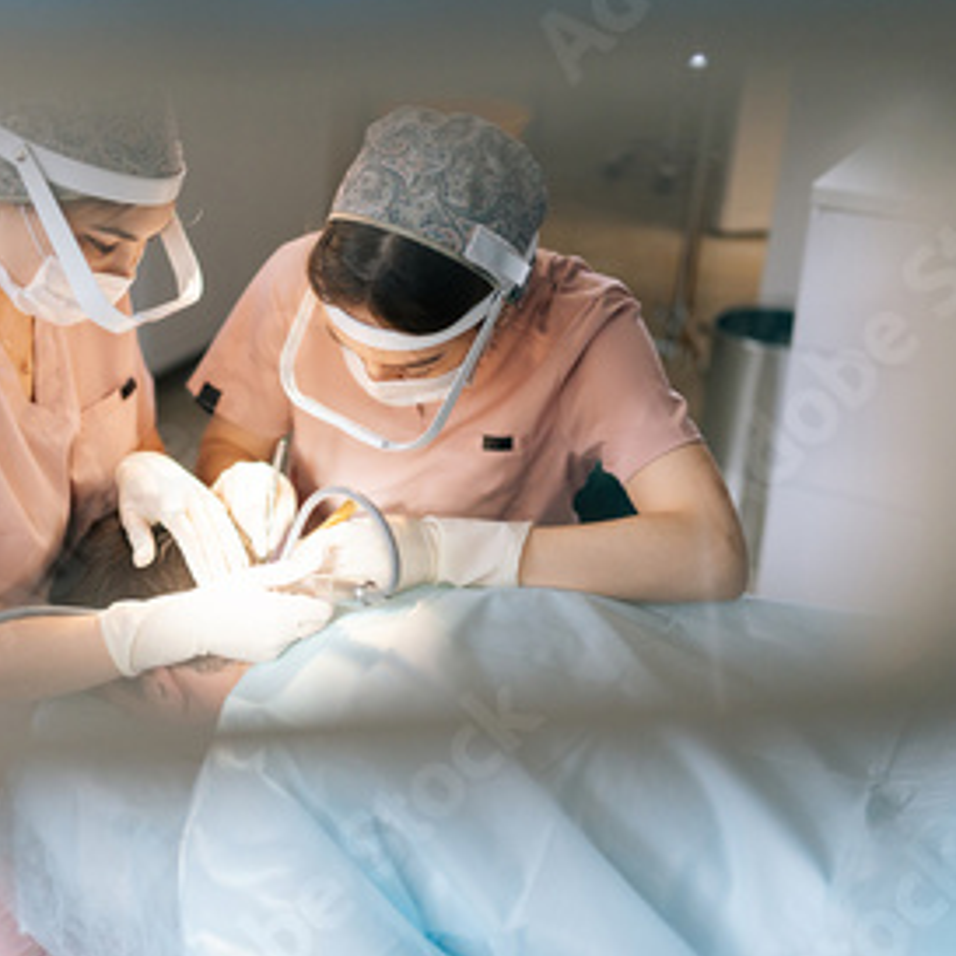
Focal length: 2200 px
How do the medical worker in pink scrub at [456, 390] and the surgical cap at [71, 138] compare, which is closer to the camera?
The surgical cap.
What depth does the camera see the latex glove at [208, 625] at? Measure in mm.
Approx. 1930 mm.
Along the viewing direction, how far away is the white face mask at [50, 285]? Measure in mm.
Approx. 1836 mm.
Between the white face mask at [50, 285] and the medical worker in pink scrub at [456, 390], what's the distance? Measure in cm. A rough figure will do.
Approx. 38 cm.
